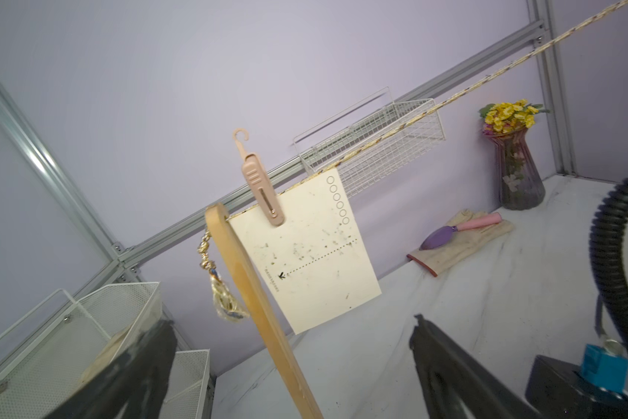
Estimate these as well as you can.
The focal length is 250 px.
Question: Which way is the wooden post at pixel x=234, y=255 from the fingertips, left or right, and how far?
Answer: Left: 2.0 in

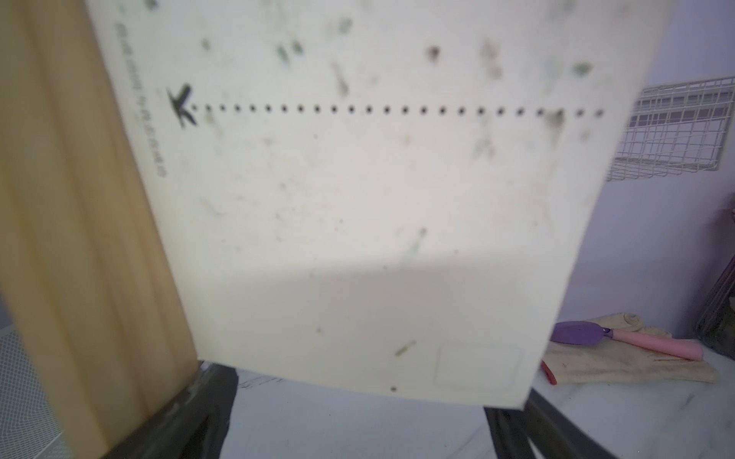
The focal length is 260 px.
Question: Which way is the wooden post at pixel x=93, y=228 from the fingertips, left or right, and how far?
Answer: Left: 2.5 in

